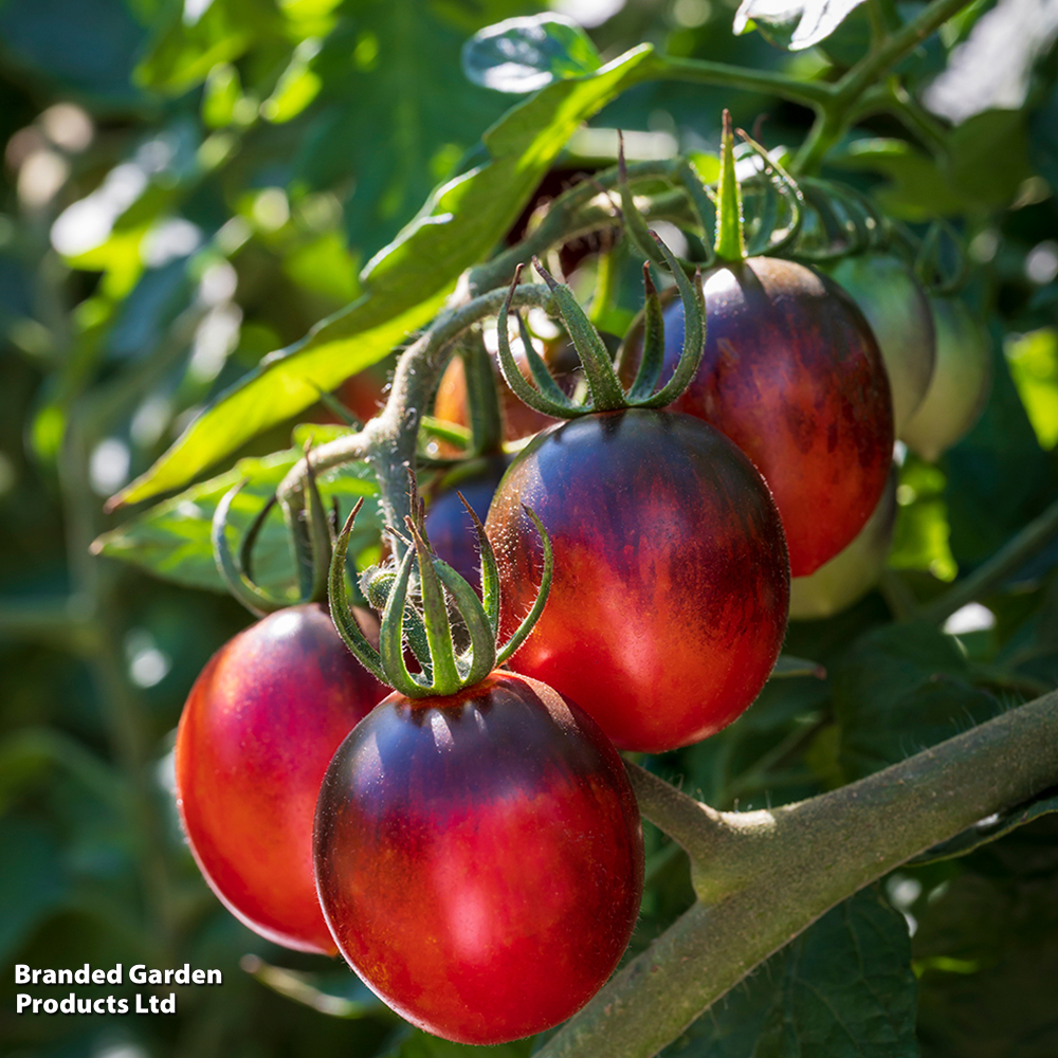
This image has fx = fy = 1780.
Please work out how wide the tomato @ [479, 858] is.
Around 3.8 cm
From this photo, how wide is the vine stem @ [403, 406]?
Around 0.5 cm
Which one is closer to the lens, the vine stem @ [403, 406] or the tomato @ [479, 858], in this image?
The tomato
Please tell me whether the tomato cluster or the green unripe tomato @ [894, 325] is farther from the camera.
The green unripe tomato
